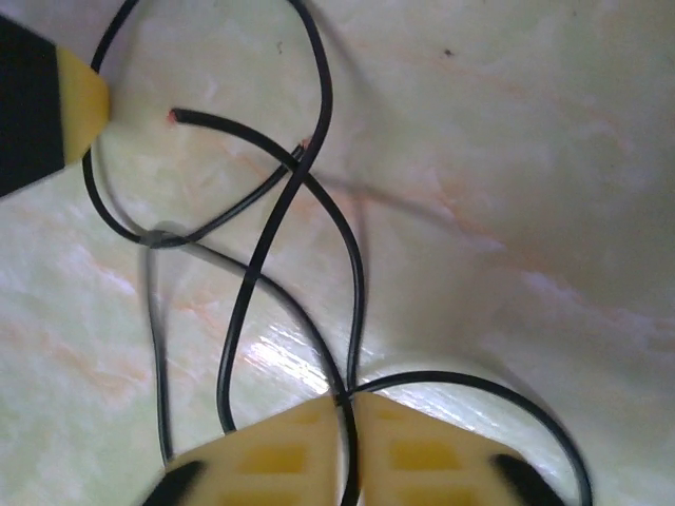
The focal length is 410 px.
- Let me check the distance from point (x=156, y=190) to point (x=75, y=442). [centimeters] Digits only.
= 12
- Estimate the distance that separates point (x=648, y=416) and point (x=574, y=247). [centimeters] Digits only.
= 5
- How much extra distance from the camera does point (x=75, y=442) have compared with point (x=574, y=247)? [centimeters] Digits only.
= 7
